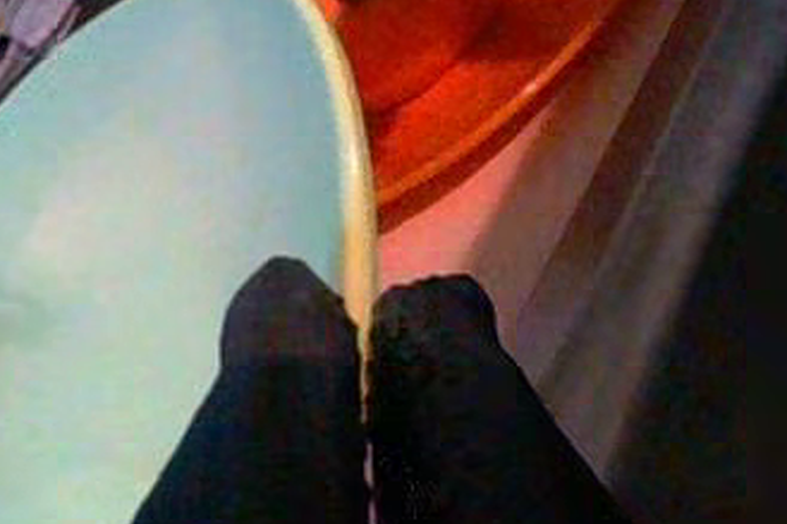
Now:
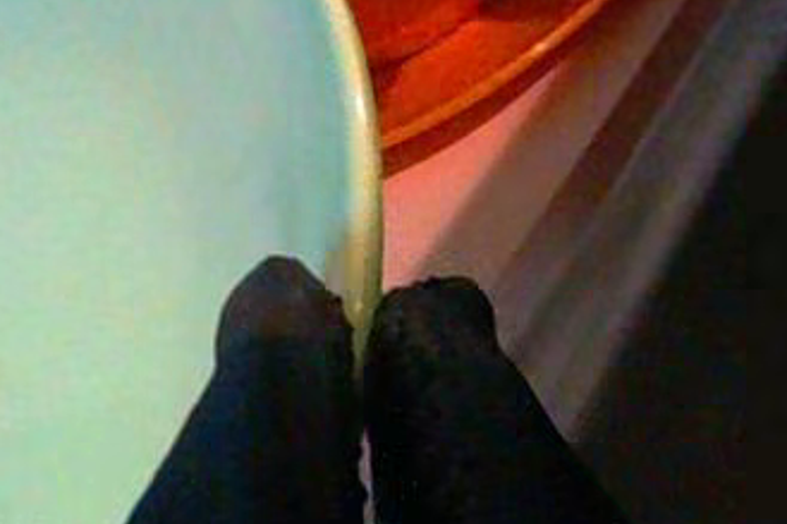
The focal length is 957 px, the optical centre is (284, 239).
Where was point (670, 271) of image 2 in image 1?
[686, 306]
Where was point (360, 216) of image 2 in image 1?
moved
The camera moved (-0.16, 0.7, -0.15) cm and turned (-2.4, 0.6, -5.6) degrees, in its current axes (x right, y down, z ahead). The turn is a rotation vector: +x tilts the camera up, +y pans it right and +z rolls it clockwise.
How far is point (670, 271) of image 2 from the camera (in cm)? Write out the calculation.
Match in image 1: (686, 306)
Lens distortion: small
With the camera's turn undone = (686, 306) rotated by (2.4, -0.6, 5.6) degrees = (667, 304)
Shift in y = 304 - 271 = 33 px
Pixels from centre = 304 - 239 = 65 px
Depth = (focal length * move down - pixels from centre * move ahead) / shift = (957 * 0.7 - 65 * (-0.15)) / 33 = (669.9 - (-9.75)) / 33 = 679.65 / 33 = 20.6 cm
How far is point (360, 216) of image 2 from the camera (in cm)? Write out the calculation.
Match in image 1: it moved, so can't triangulate
Estimated depth ~ 10.0 cm
